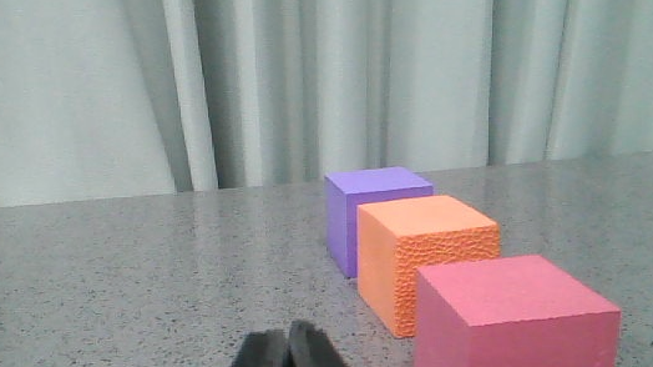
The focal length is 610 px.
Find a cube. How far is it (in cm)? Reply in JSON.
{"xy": [514, 356], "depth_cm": 23.1}
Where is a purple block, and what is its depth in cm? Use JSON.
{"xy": [348, 189], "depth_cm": 41.1}
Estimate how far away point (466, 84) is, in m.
0.67
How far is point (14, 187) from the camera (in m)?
0.64
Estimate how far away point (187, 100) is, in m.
0.63
